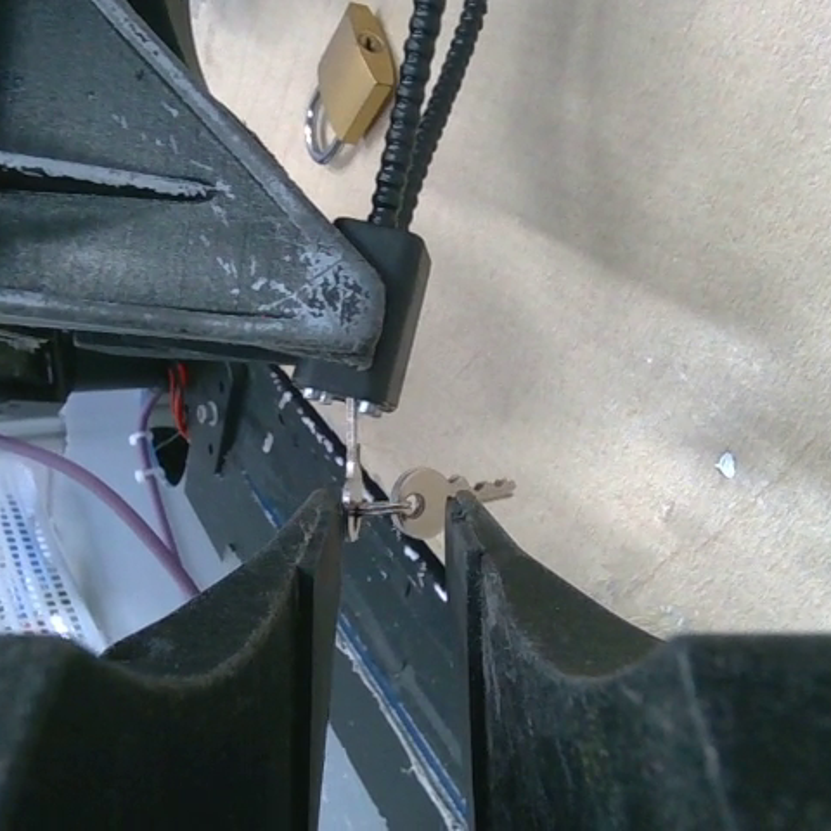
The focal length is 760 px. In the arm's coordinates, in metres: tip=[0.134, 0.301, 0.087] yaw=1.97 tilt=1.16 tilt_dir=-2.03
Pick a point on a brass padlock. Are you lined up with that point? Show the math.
Brass padlock: at (357, 64)
Going straight down, the gripper lands at: (649, 465)
Offset right in the image: about -0.115 m
Offset up in the image: about 0.127 m
Image right, in the arm's axes = (cos(yaw), sin(yaw)) = (cos(1.97), sin(1.97)) = (-0.389, 0.921)
Image up, in the arm's axes = (-sin(yaw), cos(yaw)) = (-0.921, -0.389)
Move = offset right * image right + offset up * image up = -0.115 * (-0.389, 0.921) + 0.127 * (-0.921, -0.389) = (-0.072, -0.155) m
Goal = tip + move = (0.134, 0.301) + (-0.072, -0.155) = (0.062, 0.146) m
Distance to move = sqrt((-0.072)^2 + (-0.155)^2) = 0.171 m
Lined up (within 0.02 m)? 0.171 >= 0.02, so no
